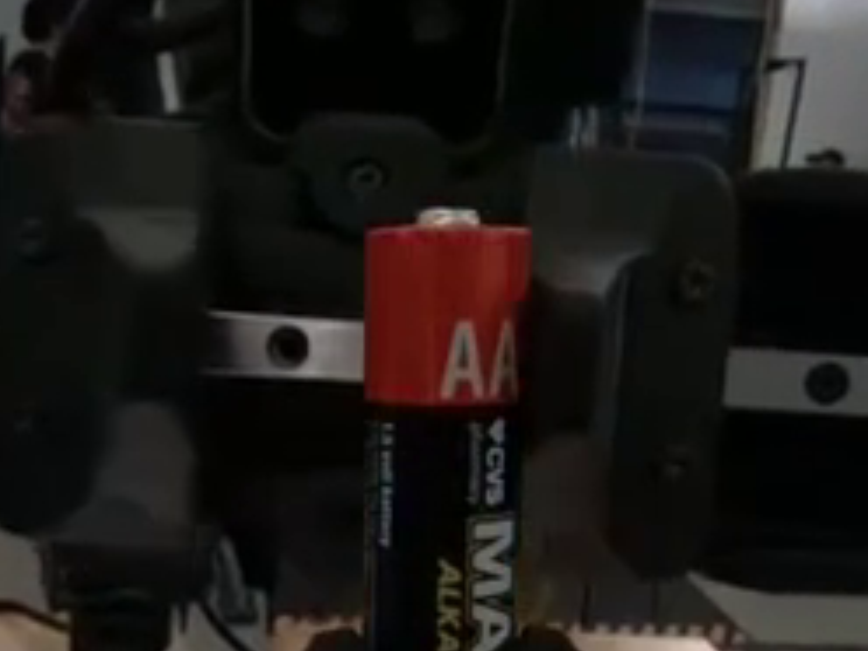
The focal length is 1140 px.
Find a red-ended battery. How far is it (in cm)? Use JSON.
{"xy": [442, 267], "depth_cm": 10.2}
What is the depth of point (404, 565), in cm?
10.4
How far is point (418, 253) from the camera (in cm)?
10.2
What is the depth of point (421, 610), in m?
0.104
